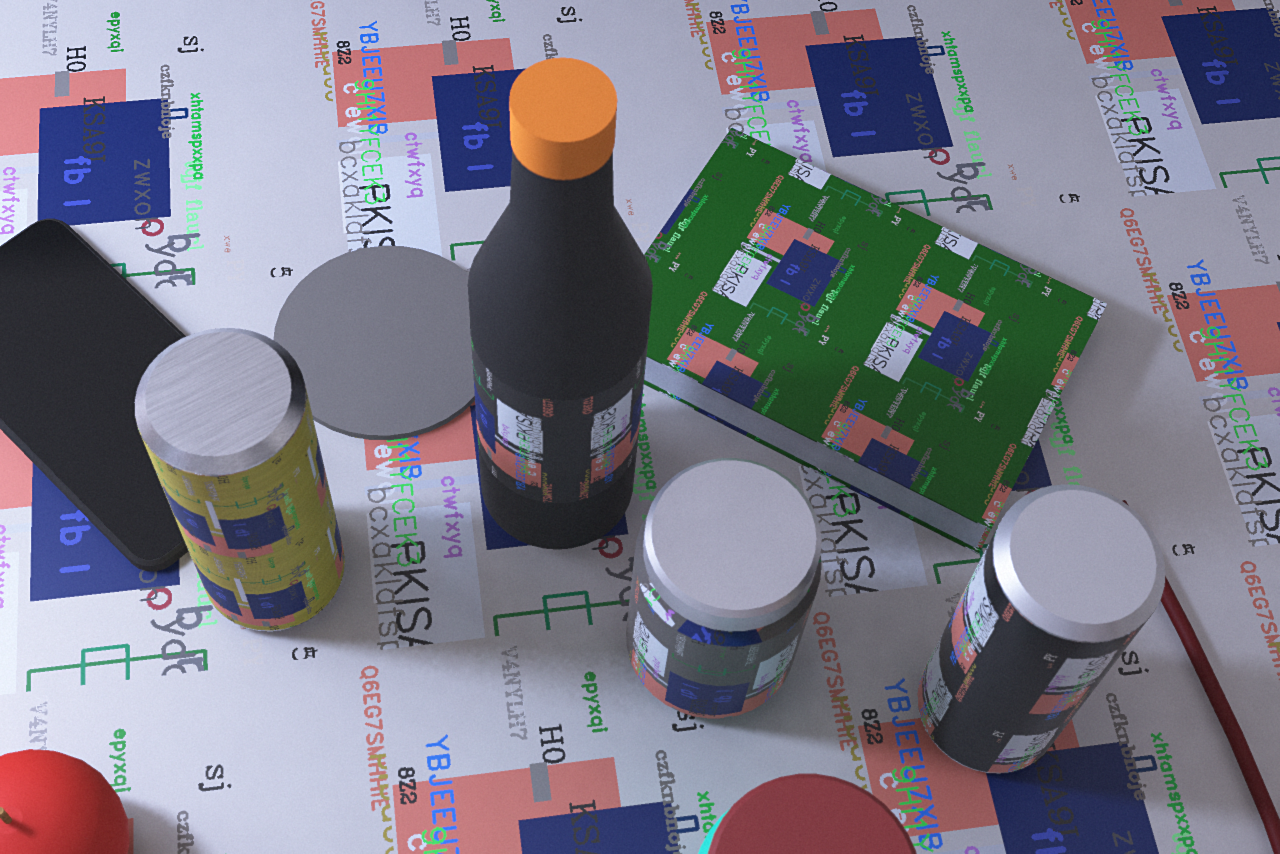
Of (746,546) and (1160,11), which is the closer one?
(746,546)

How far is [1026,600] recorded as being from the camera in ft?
1.74

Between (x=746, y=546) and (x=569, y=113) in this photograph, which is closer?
(x=569, y=113)

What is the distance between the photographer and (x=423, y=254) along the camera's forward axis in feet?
2.41

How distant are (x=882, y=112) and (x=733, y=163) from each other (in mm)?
88

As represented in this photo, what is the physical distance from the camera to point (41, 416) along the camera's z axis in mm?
685

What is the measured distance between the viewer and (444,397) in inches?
27.67

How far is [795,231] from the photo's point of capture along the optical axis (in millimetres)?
728

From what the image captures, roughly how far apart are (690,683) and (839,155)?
27.4cm

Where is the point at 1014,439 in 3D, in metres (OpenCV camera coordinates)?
(0.146, 0.005, 0.685)

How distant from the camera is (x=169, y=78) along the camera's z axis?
779 millimetres

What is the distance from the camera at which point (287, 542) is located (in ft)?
1.95

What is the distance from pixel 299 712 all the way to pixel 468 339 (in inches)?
6.60

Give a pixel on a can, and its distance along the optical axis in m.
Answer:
[1039,626], 0.530 m

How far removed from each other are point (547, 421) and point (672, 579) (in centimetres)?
6.9

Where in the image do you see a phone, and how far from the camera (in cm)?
[84, 385], 69.3 cm

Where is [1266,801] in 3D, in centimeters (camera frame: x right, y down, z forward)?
(22.6, 13.5, 63.6)

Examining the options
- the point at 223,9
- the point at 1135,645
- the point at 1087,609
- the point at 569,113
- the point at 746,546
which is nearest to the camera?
the point at 569,113

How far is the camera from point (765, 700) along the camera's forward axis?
64.3 cm
